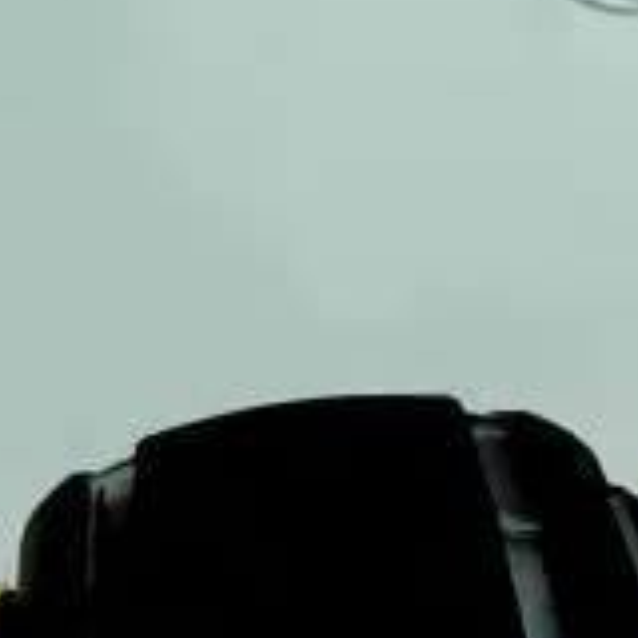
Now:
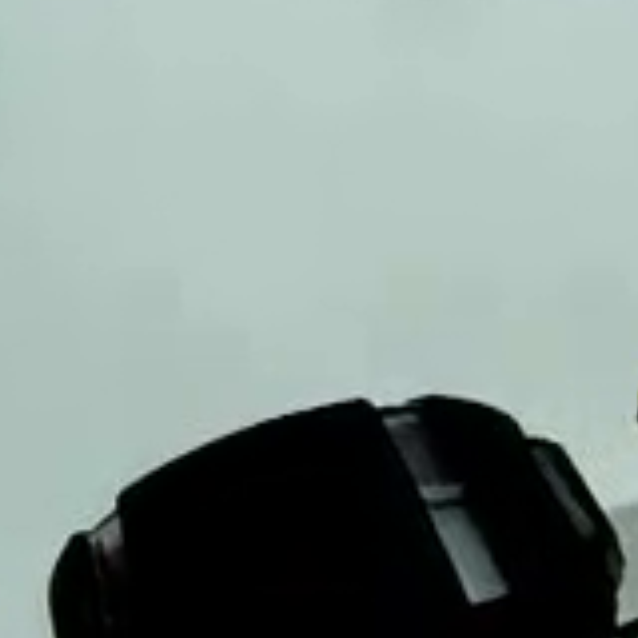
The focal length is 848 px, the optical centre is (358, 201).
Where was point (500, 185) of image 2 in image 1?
[588, 209]
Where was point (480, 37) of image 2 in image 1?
[595, 58]
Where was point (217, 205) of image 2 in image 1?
[298, 156]
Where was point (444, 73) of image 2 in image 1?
[554, 84]
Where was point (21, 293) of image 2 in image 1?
[74, 195]
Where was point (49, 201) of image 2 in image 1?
[125, 109]
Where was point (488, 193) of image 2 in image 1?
[575, 214]
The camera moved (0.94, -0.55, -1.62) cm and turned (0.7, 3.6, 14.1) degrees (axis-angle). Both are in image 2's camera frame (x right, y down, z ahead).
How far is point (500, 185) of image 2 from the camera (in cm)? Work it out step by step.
In image 1: (588, 209)
Lens distortion: too large to triangulate
Depth: about 32.3 cm
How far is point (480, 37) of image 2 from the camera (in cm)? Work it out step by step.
In image 1: (595, 58)
Lens distortion: too large to triangulate
Depth: about 43.5 cm
